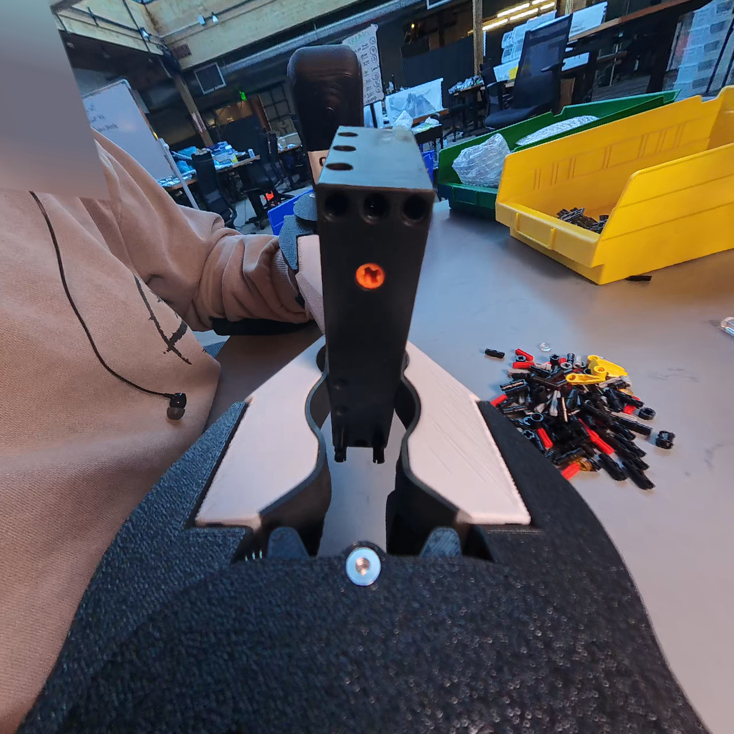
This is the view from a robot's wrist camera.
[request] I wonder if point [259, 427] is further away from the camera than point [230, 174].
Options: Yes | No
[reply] No
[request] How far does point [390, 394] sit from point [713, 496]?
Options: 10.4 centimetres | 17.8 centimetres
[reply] 17.8 centimetres
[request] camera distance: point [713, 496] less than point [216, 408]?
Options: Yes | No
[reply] Yes
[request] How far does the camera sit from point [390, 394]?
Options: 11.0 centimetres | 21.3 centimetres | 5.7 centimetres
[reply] 11.0 centimetres
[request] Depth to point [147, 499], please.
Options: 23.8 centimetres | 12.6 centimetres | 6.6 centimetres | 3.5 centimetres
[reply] 6.6 centimetres
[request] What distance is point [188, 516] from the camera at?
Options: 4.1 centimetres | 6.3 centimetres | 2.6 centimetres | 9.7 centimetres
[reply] 6.3 centimetres
